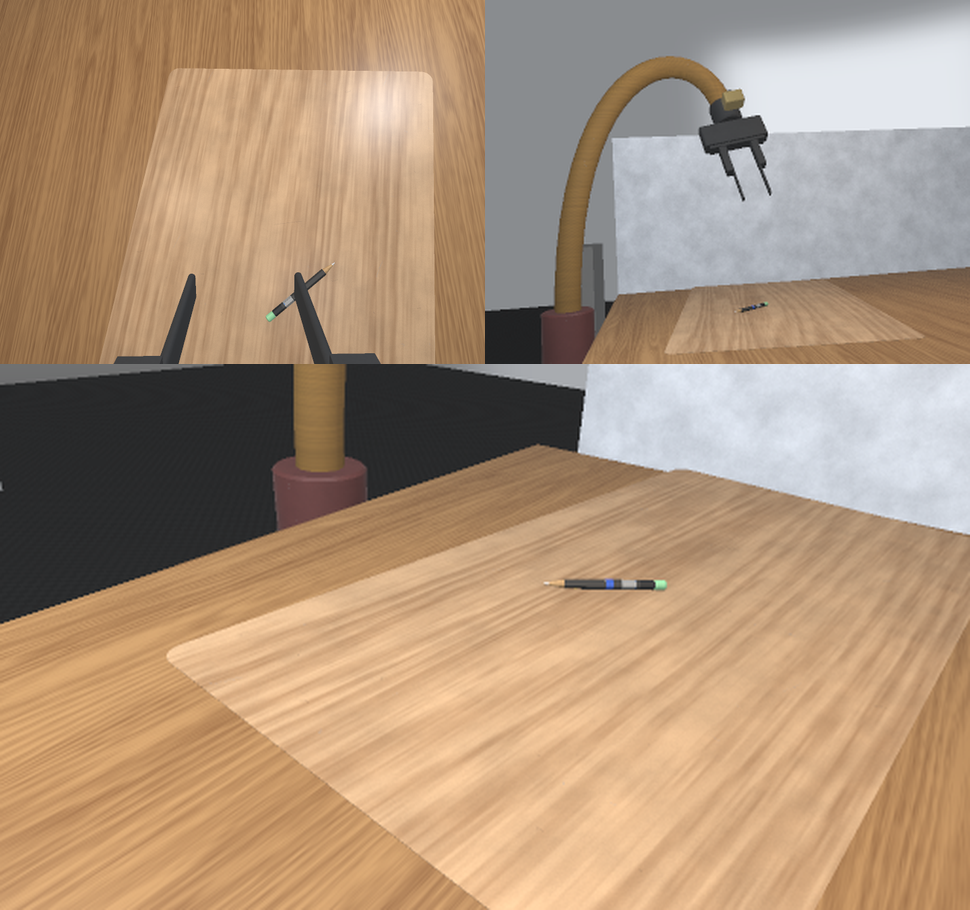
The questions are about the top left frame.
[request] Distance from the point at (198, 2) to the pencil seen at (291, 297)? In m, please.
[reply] 0.431
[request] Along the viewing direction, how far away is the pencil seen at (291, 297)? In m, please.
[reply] 0.343
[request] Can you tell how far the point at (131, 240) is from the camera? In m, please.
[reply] 0.402
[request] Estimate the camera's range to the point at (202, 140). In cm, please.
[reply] 42.5
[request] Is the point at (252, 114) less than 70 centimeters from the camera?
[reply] Yes
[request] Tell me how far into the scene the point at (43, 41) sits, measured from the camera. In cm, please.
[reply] 53.4
